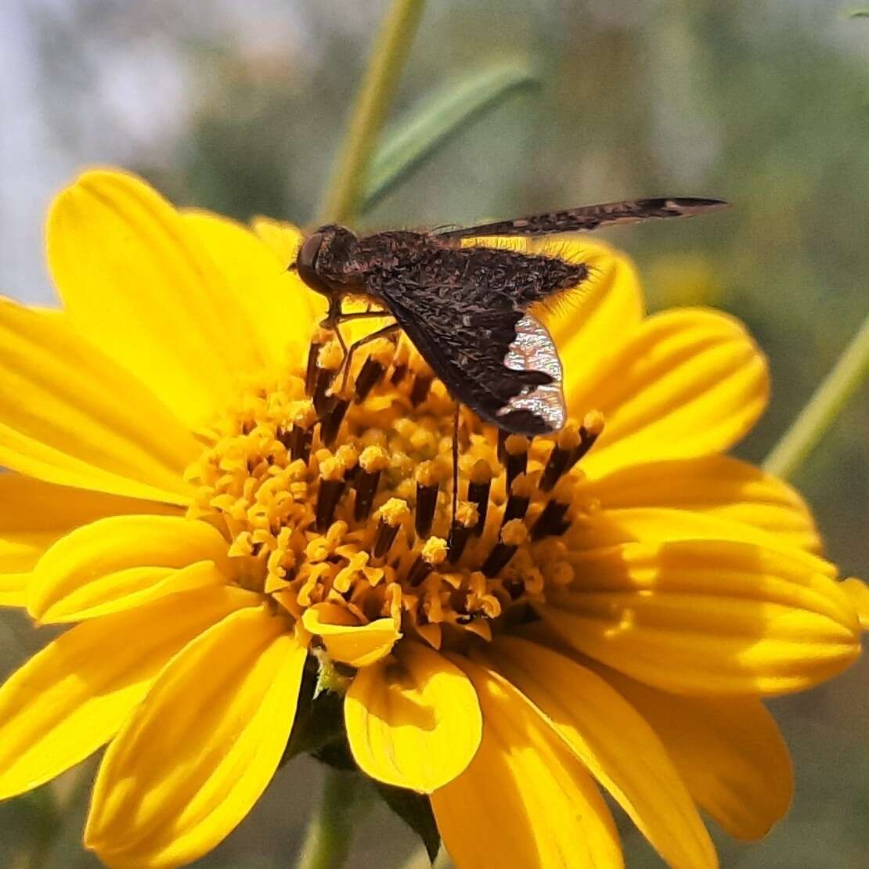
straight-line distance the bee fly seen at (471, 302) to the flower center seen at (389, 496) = 0.007 metres
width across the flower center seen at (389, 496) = 0.011 metres
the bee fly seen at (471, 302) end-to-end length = 0.013 metres
